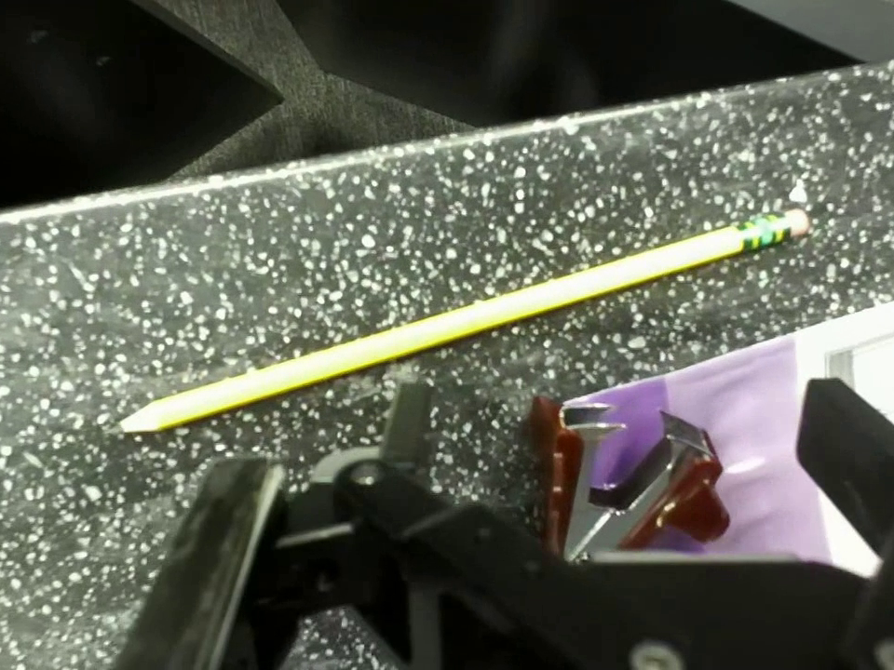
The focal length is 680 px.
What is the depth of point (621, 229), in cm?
18.7
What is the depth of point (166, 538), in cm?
18.4
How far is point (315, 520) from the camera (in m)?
0.111
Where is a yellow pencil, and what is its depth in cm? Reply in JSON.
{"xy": [460, 320], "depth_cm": 18.0}
